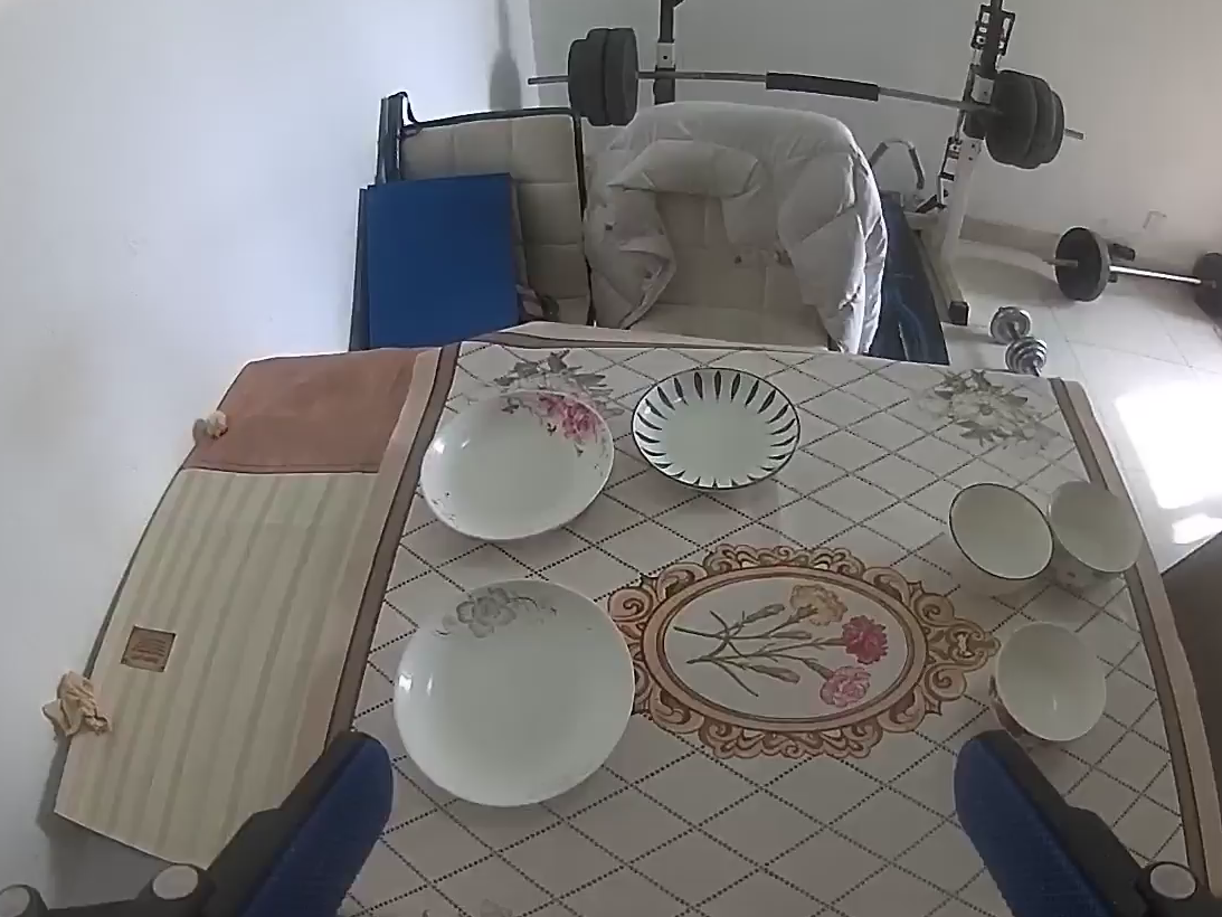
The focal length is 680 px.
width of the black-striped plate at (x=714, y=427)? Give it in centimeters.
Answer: about 18.8 cm
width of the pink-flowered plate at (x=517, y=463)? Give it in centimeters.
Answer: about 21.5 cm
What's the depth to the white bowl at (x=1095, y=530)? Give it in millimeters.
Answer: about 630 mm
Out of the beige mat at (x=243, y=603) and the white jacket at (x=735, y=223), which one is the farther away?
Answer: the white jacket
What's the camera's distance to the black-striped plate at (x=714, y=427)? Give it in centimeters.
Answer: about 76.8 cm
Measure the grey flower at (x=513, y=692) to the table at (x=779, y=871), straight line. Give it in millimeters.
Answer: about 275 mm
